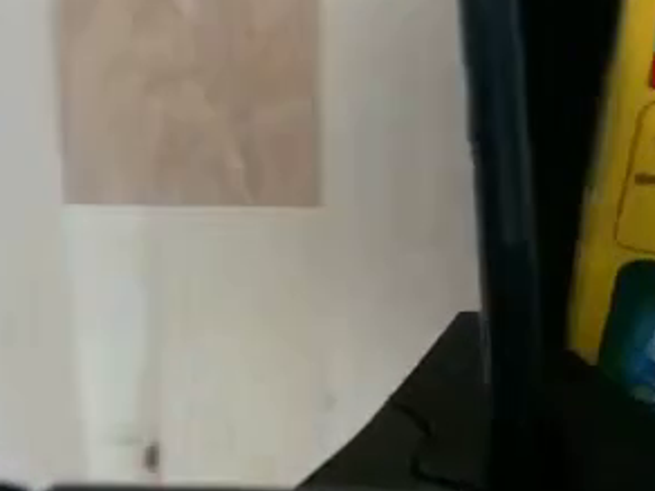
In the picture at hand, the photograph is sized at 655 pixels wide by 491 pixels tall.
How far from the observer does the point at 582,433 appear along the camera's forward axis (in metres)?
0.07

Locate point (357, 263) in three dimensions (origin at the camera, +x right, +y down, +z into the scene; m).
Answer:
(0.006, 0.003, 0.129)

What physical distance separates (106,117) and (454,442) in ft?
0.30

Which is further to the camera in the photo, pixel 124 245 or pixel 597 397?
pixel 124 245

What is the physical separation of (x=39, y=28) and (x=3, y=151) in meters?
0.02

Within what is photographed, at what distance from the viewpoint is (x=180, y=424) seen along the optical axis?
0.14 meters

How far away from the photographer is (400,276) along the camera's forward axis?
0.13 meters

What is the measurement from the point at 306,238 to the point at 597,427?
0.07 meters

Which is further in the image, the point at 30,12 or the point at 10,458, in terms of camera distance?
the point at 10,458

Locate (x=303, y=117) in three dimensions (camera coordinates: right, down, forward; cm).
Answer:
(-0.4, -2.2, 12.5)

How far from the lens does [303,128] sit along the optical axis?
0.411 ft

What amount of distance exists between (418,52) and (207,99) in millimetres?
37

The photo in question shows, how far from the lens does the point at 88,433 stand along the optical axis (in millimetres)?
146

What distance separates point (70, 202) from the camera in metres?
0.14

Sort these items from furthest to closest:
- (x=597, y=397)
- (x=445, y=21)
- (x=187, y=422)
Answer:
(x=187, y=422), (x=445, y=21), (x=597, y=397)

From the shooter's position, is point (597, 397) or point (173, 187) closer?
point (597, 397)

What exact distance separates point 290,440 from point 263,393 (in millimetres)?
10

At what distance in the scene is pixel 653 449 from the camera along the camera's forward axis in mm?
62

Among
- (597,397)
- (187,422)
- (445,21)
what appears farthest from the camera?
(187,422)

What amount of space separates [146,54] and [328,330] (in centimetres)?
5.7

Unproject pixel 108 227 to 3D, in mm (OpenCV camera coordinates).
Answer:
(-38, -3, 135)

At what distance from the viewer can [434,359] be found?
0.282ft

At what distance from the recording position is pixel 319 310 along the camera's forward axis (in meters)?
0.13
